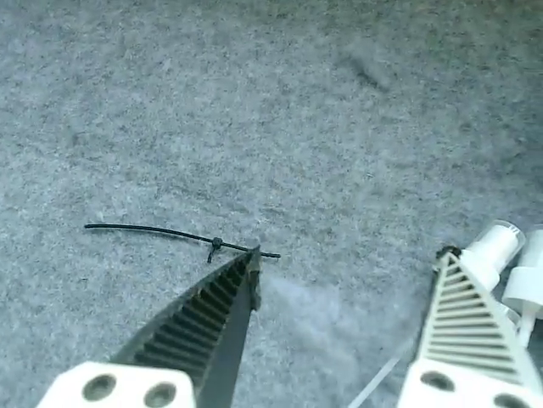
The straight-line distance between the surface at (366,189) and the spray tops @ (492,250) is 7 cm.
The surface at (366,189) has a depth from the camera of 21 cm.
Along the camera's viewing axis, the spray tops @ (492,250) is 18 cm out.
